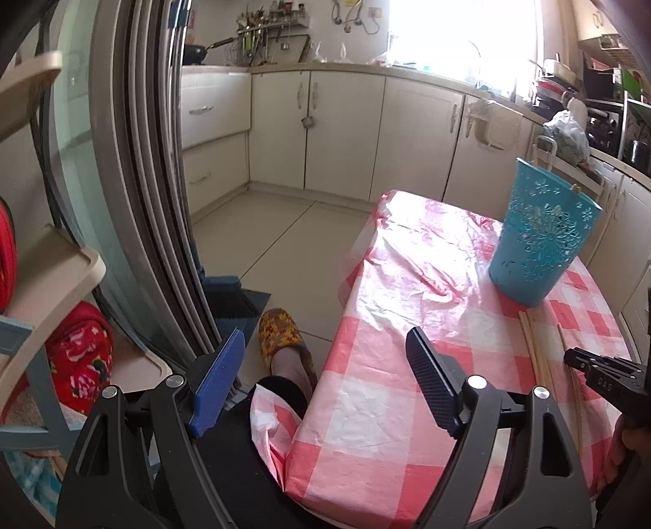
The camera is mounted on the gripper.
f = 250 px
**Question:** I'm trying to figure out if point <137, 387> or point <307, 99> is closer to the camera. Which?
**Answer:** point <137, 387>

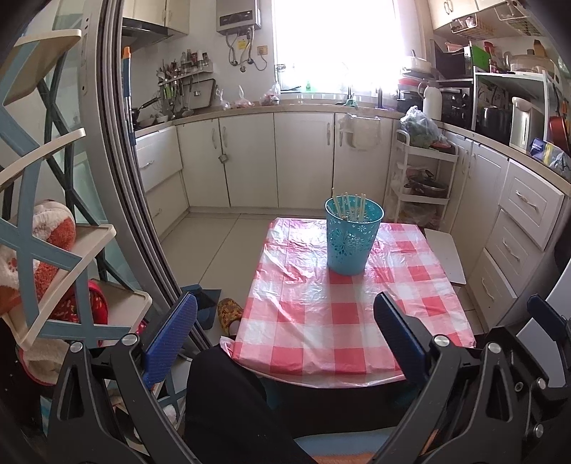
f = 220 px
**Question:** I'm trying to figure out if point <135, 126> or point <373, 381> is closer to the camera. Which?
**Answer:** point <373, 381>

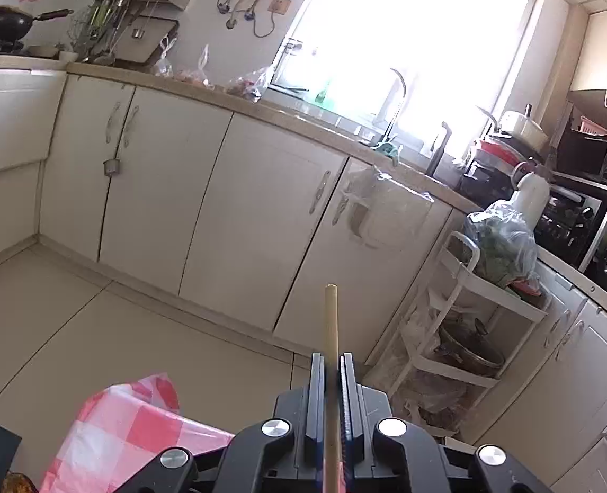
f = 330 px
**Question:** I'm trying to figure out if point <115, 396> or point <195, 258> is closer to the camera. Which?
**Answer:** point <115, 396>

